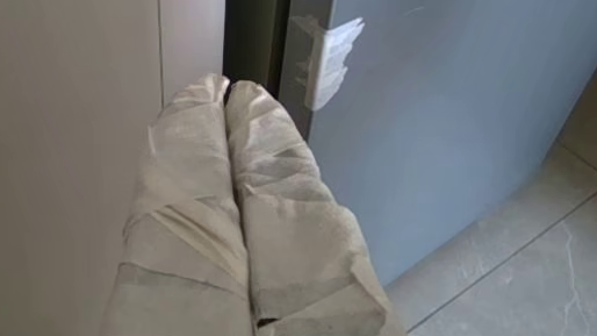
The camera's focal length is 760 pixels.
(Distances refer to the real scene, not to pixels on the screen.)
> Quick check: how far is pixel column 559, row 105 from pixel column 446, row 250? Tell me briefly.
Best guess: 30.2 centimetres.
> Pixel column 549, row 293 — depth? Tell me briefly.
I'd say 133.2 centimetres.
> How far apart are pixel column 477, row 49 and pixel column 62, row 21 in real space, point to point? Tell me briefly.
~47.8 centimetres
> hey which is further back, pixel column 446, row 250 or pixel column 146, row 108
Tell me briefly.
Pixel column 446, row 250.
> pixel column 101, row 69 vs pixel column 477, row 49, which is further away
Tell me briefly.
It's pixel column 477, row 49.
> Out of pixel column 62, row 21 and pixel column 559, row 105, which one is the farther away? Tell me briefly.
My answer is pixel column 559, row 105.
> How far do you reckon pixel column 101, row 69 is from pixel column 549, row 293? Tell me briefly.
approx 96.1 centimetres
